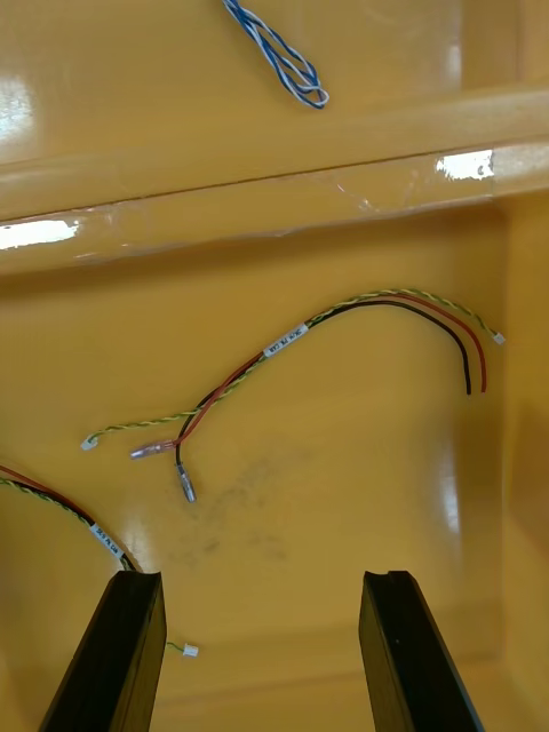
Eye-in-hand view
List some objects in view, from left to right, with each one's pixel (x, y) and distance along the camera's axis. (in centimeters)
yellow plastic bin: [168, 211], 13.6 cm
blue white twisted cable: [293, 70], 18.2 cm

